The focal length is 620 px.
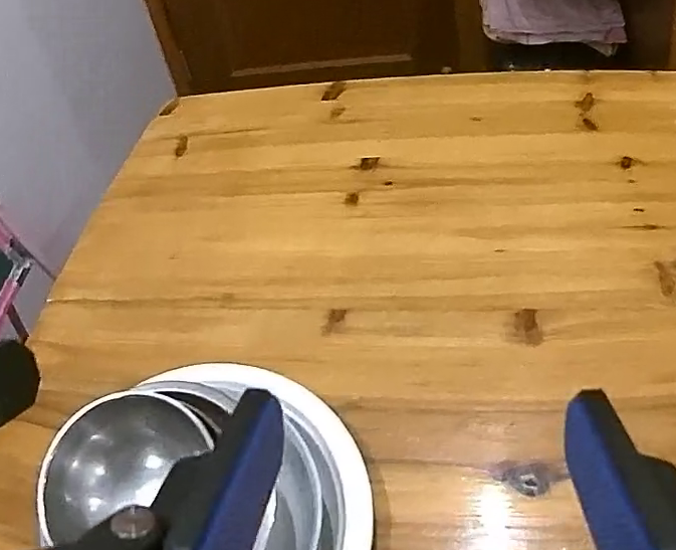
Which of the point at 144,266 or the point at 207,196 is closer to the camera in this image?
the point at 144,266

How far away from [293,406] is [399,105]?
366mm

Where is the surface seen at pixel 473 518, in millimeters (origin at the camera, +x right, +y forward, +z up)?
(75, 332, -143)

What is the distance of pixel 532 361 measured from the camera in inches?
15.43

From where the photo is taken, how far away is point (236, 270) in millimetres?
513

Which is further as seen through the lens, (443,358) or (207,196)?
(207,196)

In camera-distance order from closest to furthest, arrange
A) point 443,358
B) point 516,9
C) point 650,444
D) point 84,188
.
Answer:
point 650,444, point 443,358, point 516,9, point 84,188

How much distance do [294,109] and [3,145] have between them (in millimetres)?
804

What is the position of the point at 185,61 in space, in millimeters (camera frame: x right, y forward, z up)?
(-477, 1748, 634)

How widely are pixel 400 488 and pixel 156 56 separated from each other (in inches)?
63.92

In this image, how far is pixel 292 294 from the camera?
1.579 ft

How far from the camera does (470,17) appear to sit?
4.842 ft

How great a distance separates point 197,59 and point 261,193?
1.342 m

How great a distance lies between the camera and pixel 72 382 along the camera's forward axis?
0.469m

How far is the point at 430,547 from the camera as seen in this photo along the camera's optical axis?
32.6 cm

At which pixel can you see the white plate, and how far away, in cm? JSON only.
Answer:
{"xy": [357, 515], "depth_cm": 33.1}

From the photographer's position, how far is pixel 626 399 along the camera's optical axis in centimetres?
35.6

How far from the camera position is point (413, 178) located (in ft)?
1.777
